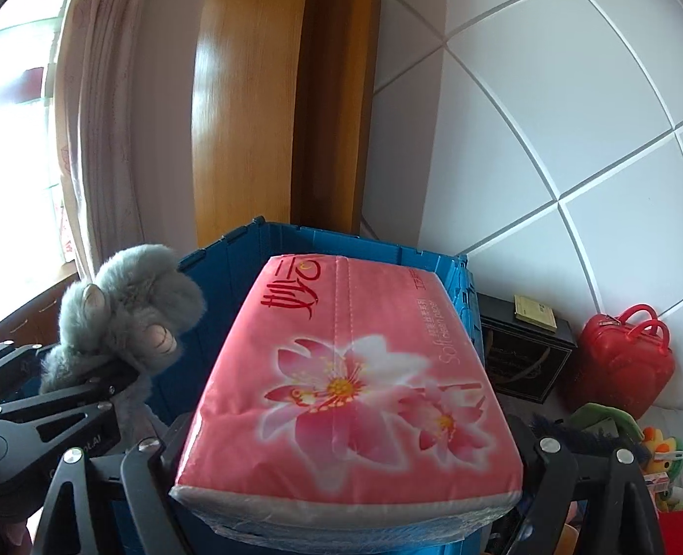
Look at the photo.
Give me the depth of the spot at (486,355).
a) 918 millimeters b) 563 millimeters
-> b)
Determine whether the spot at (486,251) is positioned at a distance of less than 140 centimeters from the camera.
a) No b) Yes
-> b)
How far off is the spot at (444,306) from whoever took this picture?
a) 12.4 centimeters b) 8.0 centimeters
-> a)
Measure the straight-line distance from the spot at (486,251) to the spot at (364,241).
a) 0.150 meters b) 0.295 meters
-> b)
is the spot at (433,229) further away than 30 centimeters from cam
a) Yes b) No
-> a)
